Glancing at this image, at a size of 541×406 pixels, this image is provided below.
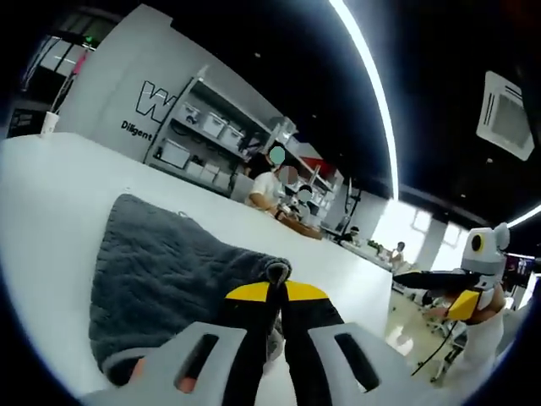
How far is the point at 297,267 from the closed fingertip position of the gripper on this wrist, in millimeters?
388

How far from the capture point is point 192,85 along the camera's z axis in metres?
1.596

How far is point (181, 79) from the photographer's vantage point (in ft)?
6.327

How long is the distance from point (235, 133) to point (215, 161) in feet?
2.650

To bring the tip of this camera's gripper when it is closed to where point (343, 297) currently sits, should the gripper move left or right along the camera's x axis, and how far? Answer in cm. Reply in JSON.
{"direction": "right", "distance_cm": 17.6}

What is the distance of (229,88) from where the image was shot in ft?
8.316

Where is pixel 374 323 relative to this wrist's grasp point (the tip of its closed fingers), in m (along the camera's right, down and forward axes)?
(0.218, 0.207, 0.148)

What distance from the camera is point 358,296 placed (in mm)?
422

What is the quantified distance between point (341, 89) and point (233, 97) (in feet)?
5.802

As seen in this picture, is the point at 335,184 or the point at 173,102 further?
the point at 335,184

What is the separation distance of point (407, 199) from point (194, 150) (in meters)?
6.125

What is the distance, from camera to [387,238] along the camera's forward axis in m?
4.907

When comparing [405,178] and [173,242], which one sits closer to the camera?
[173,242]

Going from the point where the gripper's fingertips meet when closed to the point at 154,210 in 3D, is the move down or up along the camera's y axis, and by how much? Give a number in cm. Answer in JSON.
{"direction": "up", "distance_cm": 3.6}

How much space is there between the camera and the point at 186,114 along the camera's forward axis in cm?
179.6

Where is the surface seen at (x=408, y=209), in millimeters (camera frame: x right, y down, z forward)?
(4398, 215, 4640)

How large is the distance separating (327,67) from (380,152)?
225.0 cm

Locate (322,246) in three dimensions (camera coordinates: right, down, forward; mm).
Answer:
(323, 291, 1139)

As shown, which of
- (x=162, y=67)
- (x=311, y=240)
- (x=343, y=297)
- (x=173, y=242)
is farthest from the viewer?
(x=162, y=67)

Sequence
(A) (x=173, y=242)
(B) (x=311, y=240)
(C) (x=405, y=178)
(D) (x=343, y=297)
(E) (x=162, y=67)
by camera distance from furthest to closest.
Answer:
(C) (x=405, y=178)
(E) (x=162, y=67)
(B) (x=311, y=240)
(D) (x=343, y=297)
(A) (x=173, y=242)

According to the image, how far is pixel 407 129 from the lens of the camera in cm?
220.8

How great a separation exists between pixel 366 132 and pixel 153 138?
3.593 meters

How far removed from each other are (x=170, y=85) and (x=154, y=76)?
0.318 meters

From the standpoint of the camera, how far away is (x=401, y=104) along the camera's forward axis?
5.864 ft

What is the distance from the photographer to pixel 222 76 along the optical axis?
7.737 ft

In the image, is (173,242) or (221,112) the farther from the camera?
(221,112)

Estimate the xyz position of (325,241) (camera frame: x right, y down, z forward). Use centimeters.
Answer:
(47.8, 36.2, 160.5)
